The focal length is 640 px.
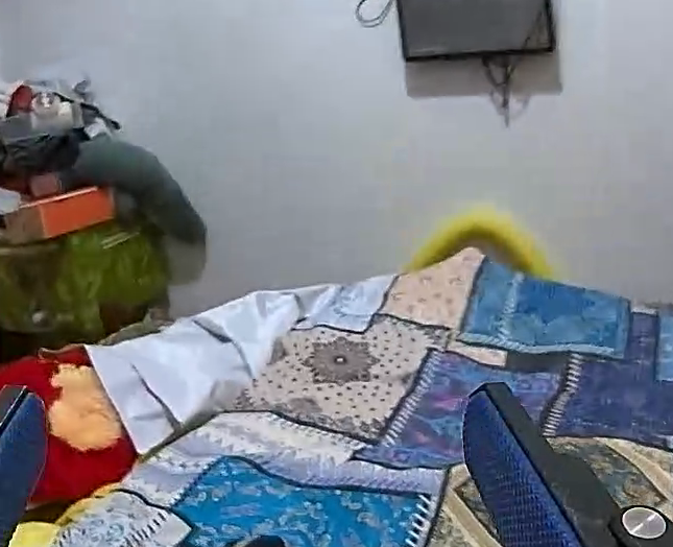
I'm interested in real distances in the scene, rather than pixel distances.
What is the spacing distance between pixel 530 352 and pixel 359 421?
27.9 centimetres

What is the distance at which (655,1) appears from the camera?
1392mm

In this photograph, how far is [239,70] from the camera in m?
1.819

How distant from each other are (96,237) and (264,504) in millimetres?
1275

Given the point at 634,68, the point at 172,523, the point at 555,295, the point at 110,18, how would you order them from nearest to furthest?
the point at 172,523 → the point at 555,295 → the point at 634,68 → the point at 110,18

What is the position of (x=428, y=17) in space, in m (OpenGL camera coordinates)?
(0.248, 0.645, -1.537)

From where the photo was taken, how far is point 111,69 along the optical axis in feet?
6.400

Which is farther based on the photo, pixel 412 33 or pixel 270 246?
pixel 270 246

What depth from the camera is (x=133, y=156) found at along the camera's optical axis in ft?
5.890

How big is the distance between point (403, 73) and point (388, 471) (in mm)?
1254

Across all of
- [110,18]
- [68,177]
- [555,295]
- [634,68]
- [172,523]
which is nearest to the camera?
[172,523]

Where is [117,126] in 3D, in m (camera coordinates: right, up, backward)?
(-0.723, 0.484, -2.001)

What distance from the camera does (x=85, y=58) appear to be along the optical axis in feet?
6.460

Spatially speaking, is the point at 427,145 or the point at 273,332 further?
the point at 427,145

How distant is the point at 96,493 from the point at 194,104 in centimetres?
146.6

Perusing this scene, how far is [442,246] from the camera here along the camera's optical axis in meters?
1.793

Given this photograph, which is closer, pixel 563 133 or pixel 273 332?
pixel 273 332

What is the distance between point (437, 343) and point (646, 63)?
1.046 meters

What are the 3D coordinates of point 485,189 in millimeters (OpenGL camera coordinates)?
(410, 222, -1708)

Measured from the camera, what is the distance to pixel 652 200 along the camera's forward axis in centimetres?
156.1

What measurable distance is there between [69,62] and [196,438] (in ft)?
5.604

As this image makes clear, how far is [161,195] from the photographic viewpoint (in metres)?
1.855

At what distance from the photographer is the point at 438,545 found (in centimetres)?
57.2
